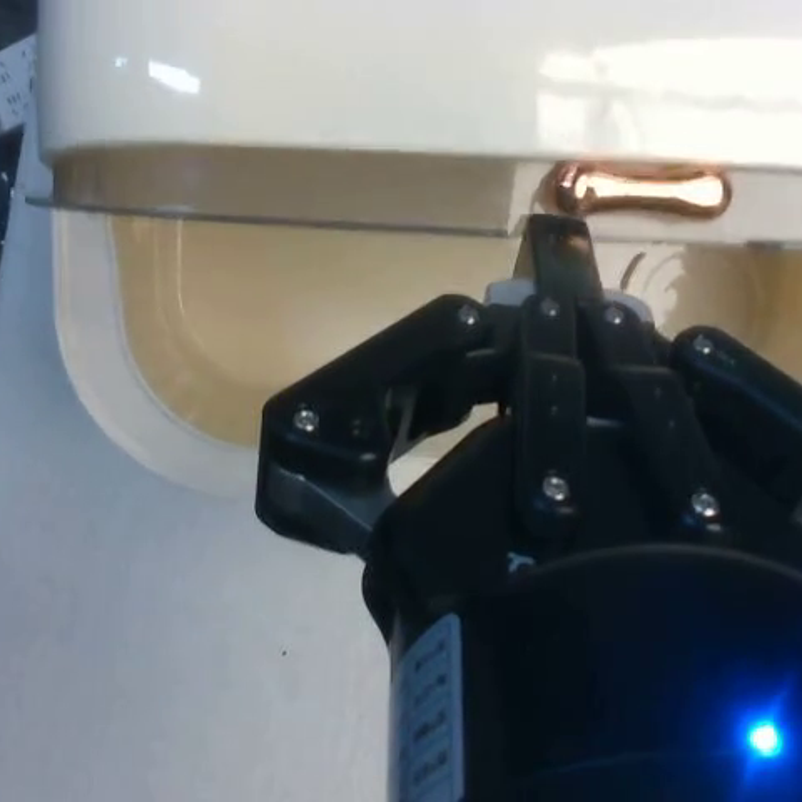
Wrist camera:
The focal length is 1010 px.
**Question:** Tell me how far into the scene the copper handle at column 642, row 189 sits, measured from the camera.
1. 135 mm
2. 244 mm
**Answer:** 2. 244 mm

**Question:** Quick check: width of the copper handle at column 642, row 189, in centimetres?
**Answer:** 1.1 cm

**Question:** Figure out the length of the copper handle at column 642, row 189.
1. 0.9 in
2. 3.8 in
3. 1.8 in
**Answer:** 3. 1.8 in

